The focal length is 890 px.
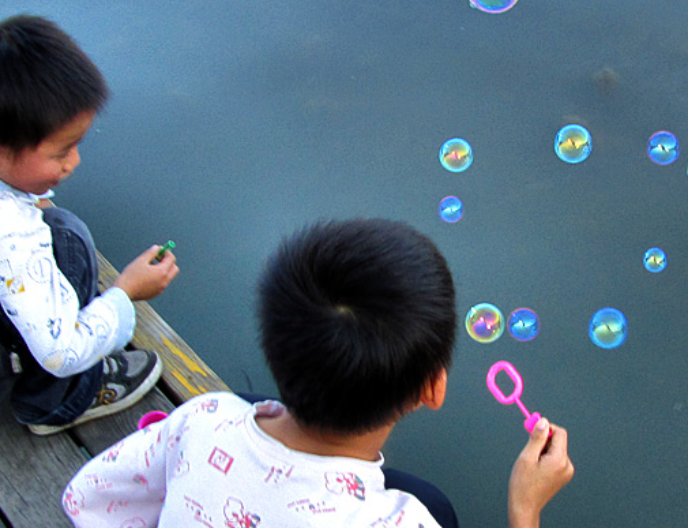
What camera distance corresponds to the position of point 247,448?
0.94 metres

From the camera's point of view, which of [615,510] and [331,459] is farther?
[615,510]

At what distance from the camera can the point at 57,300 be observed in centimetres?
158

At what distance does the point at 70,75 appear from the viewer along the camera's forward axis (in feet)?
5.06

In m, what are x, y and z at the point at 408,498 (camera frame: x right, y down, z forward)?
(0.07, 0.25, 0.94)

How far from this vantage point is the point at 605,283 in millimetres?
2246

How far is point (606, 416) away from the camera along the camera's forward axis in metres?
1.99

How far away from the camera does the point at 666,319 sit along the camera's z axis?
2143 mm

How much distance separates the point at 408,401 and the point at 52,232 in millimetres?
999

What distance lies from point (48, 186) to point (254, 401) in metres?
0.56

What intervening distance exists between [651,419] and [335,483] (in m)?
1.28

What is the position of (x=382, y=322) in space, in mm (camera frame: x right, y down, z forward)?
(40, 61, 915)

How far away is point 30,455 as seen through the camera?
178 centimetres

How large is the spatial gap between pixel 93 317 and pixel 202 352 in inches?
28.1

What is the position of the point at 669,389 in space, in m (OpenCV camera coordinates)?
(0.76, 0.29, 2.01)

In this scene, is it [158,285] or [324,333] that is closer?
[324,333]

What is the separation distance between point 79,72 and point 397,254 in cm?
85

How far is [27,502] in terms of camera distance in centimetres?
169

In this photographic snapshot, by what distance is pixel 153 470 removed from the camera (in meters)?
1.10

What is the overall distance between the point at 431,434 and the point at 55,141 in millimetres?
1048
